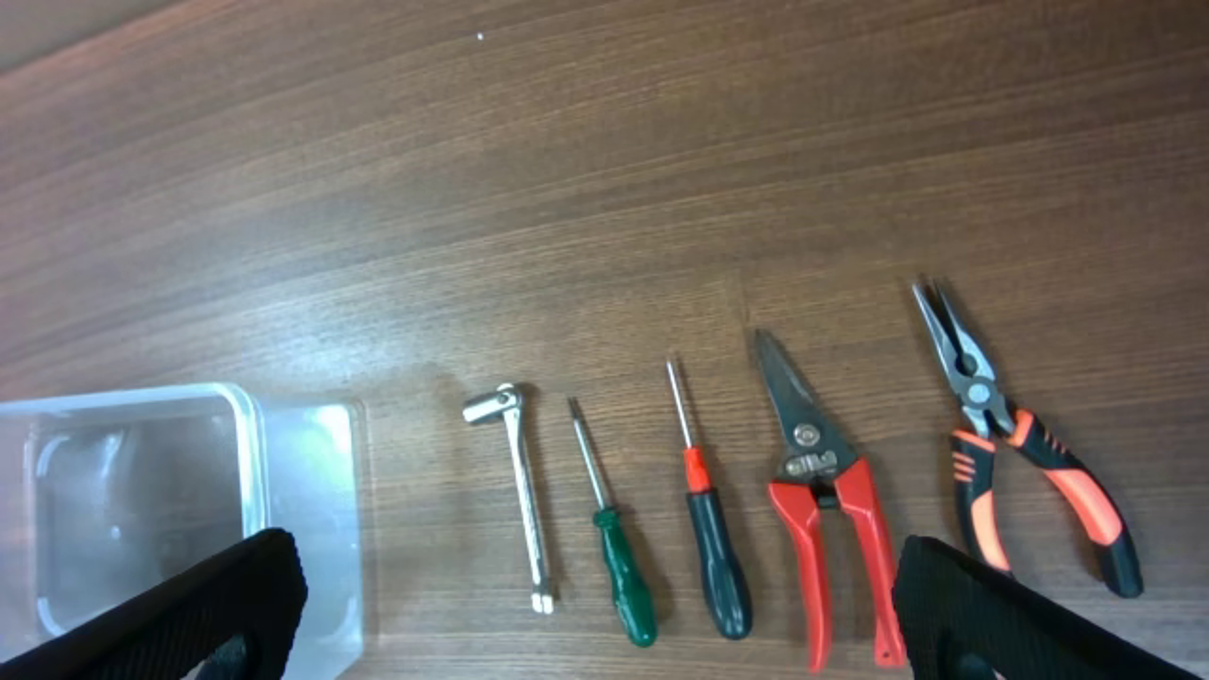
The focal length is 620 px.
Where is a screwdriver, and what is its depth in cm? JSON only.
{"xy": [728, 597], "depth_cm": 30.8}
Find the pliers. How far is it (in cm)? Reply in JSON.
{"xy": [824, 480], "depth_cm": 30.7}
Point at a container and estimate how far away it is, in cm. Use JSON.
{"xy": [148, 473], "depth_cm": 43.2}
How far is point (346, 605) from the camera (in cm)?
38.3
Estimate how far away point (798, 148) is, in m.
0.332
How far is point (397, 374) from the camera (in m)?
0.385
